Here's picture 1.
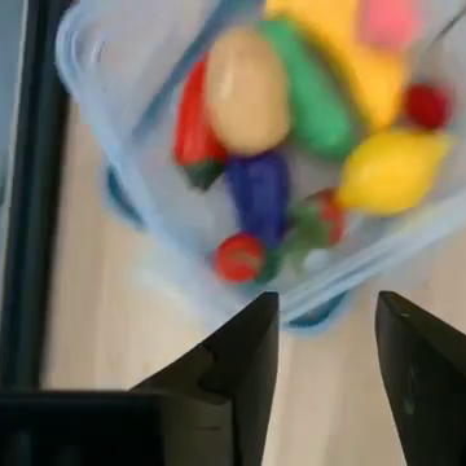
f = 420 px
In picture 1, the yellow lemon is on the right.
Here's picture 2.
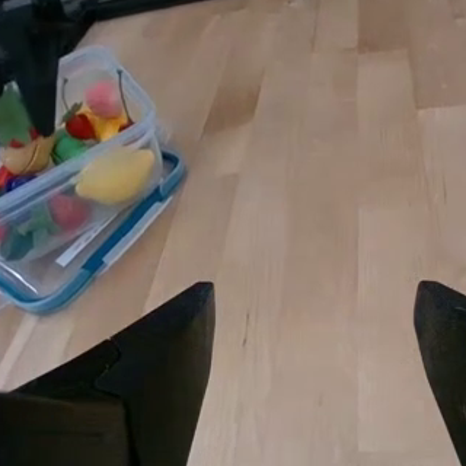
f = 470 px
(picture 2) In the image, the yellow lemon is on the left.
